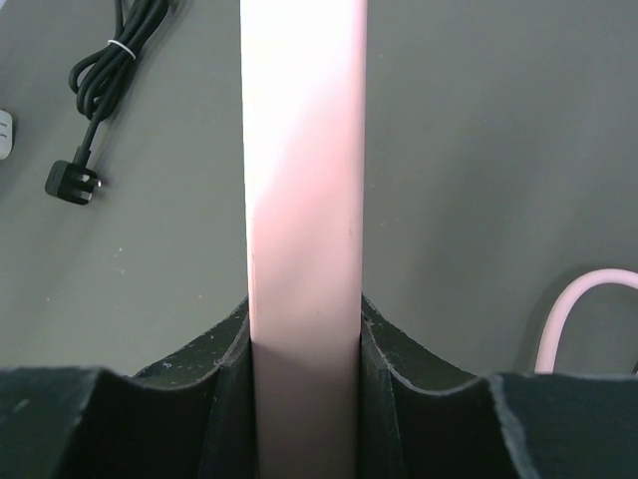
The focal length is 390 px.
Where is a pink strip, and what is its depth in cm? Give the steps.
Pixel: (302, 45)
Opposite edges: (247, 239), (361, 239)
Size in the image = 361 - 247 = 114 px
Actual size: about 2.6 cm
Depth = focal length * actual size / size in the image = 390 * 2.6 / 114 = 8.9 cm
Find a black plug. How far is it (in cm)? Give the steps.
Pixel: (72, 182)
Opposite edges: (67, 201), (79, 165)
Size in the image = sqrt((79 - 67)^2 + (201 - 165)^2) = 38 px
Actual size: about 3.5 cm
Depth = focal length * actual size / size in the image = 390 * 3.5 / 38 = 35.9 cm
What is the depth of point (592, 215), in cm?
21.5
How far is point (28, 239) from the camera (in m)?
0.393
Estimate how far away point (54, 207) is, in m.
0.389
